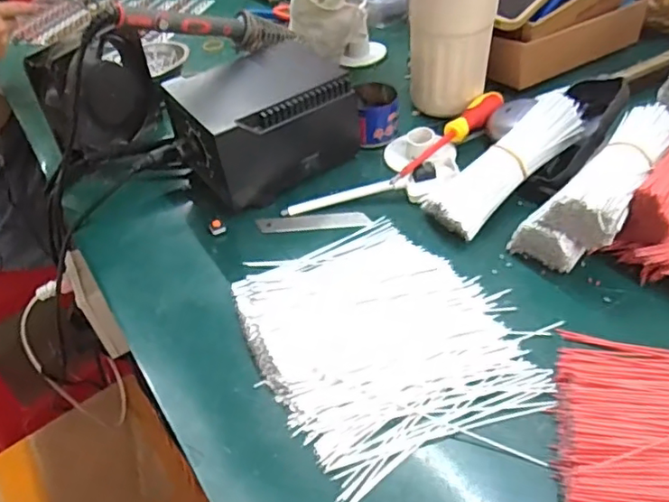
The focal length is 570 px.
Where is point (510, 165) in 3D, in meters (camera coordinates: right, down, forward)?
(0.140, -0.068, 0.468)

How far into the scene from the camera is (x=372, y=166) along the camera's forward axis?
539 mm

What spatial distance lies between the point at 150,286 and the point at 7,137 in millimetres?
498

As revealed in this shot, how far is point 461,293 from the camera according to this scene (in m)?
0.413

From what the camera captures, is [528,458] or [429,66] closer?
[528,458]

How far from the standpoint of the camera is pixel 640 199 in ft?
1.319

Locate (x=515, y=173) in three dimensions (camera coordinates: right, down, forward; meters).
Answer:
(0.144, -0.062, 0.467)

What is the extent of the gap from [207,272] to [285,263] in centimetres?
6.3

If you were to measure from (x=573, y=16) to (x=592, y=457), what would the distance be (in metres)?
0.447

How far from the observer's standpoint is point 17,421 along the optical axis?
1.025 meters

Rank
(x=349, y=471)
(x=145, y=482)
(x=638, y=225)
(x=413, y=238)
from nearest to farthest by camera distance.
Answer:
(x=349, y=471)
(x=638, y=225)
(x=413, y=238)
(x=145, y=482)

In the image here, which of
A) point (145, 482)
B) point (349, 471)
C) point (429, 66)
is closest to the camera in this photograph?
point (349, 471)

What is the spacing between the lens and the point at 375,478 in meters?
0.328

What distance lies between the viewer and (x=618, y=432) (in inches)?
12.31

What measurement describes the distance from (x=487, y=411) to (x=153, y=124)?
1.459 feet

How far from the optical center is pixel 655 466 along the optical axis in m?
0.301

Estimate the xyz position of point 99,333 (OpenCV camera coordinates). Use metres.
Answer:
(-0.218, 0.077, 0.517)

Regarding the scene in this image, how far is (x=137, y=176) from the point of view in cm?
51.3

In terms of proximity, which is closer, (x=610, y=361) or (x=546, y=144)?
(x=610, y=361)

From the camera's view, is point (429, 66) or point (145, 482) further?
point (145, 482)

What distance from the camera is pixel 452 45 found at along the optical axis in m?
0.519

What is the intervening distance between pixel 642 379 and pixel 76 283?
452mm

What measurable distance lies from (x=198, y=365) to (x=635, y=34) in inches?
22.93
